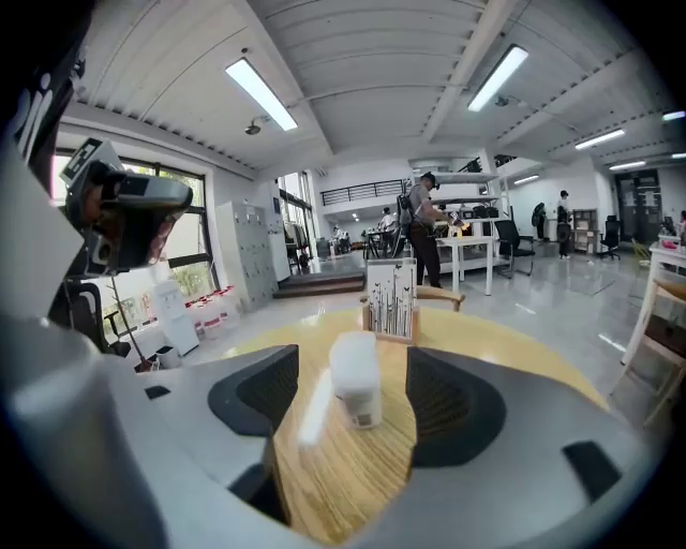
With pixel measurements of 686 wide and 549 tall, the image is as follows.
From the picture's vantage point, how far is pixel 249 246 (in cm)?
254.3

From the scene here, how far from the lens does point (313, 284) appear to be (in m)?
3.259

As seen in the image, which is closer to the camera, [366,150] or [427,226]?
[427,226]

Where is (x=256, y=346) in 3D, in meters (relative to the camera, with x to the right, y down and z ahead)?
(-0.190, 0.162, 0.291)

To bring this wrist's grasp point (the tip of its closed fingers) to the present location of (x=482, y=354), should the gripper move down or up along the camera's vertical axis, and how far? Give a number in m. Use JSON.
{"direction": "down", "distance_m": 0.075}

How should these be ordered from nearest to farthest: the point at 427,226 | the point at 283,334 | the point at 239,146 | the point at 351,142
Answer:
the point at 283,334
the point at 427,226
the point at 239,146
the point at 351,142

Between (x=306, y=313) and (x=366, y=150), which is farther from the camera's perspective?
(x=366, y=150)

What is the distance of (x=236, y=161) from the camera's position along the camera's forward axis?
2558 millimetres

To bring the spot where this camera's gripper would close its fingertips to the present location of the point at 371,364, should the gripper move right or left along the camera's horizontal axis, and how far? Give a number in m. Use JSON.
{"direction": "right", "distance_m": 0.027}

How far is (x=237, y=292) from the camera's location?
2450mm

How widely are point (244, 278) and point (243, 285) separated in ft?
0.429

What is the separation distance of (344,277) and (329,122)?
9.184ft

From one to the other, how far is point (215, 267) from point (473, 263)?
15.915 feet

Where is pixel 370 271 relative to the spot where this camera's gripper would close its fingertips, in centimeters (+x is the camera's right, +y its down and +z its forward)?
(4.9, -4.8, 19.3)

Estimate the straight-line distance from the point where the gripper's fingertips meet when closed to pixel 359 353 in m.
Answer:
0.044

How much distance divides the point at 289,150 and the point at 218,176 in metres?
1.482

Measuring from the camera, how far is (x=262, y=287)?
2.787 meters

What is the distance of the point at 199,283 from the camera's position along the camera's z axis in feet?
7.375

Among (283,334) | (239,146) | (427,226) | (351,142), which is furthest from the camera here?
(351,142)

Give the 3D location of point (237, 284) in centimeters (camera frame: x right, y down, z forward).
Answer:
(-188.0, 26.3, 242.4)

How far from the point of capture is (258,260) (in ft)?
9.114

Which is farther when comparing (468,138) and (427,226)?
(468,138)

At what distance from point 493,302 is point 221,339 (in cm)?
335.6

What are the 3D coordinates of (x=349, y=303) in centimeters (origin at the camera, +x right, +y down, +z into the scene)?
(2.7, 51.5, 235.7)

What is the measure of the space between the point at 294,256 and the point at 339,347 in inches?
189.17

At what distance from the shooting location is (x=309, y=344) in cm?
29.3

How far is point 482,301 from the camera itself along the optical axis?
160.3 centimetres
